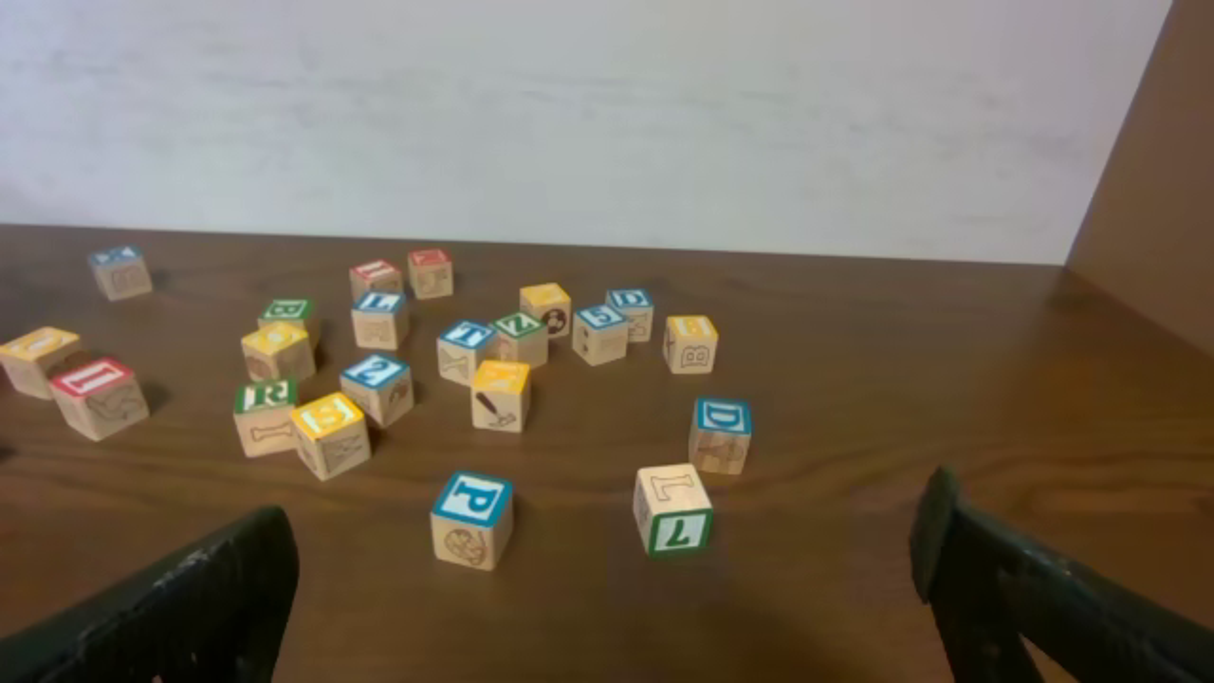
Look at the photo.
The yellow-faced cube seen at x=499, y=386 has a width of 3.3 cm.
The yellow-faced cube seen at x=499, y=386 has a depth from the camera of 35.8 cm.
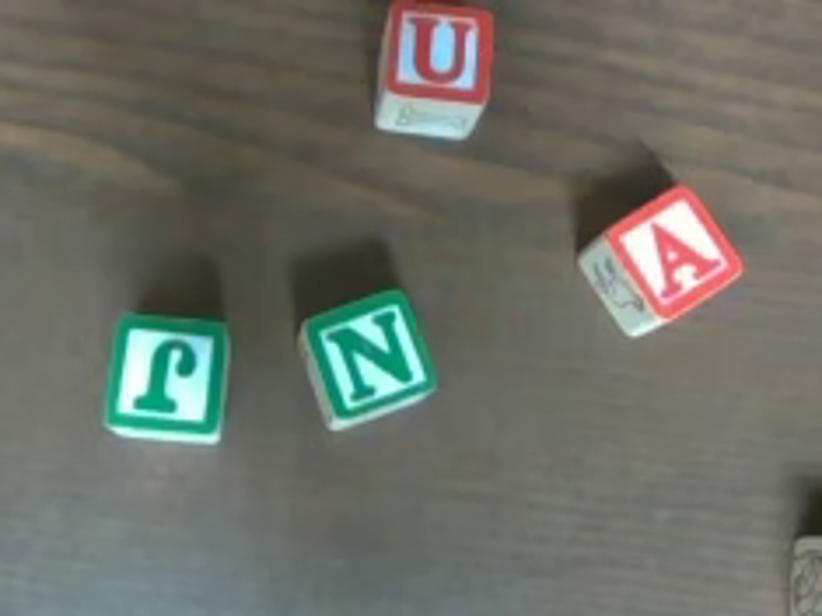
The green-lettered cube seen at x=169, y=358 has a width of 3.0 cm.
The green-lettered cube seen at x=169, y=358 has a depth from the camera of 30.2 cm.
